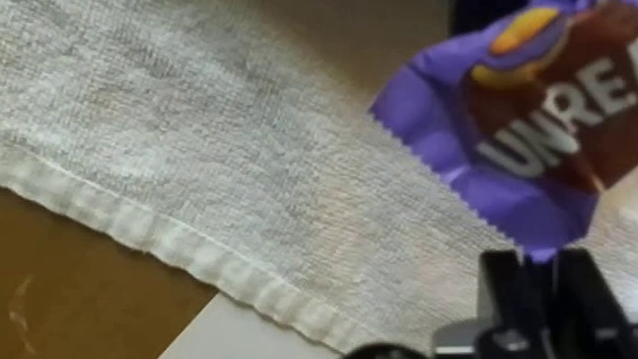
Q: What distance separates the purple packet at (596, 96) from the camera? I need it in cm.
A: approx. 12.8 cm
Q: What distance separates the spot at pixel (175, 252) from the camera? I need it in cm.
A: approx. 28.5 cm
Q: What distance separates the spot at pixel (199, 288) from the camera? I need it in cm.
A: approx. 29.3 cm
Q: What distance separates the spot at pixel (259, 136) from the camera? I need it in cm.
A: approx. 26.9 cm
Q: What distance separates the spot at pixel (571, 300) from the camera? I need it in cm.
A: approx. 14.6 cm
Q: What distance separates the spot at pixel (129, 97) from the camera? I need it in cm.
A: approx. 26.8 cm
